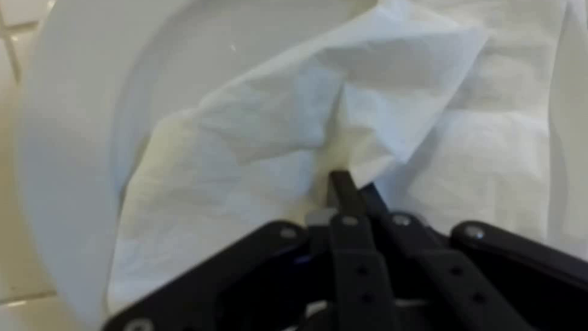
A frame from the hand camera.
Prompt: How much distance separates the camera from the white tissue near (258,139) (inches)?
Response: Depth: 6.8 inches.

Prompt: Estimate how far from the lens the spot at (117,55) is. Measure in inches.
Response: About 6.6 inches.

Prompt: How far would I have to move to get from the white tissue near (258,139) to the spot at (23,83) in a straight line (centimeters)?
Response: Roughly 9.2 centimeters.

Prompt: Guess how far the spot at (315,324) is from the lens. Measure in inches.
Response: I'd say 3.6 inches.

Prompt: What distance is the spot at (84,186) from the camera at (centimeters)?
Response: Around 17.5 centimeters.

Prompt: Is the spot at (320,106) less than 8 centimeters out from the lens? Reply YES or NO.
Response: NO

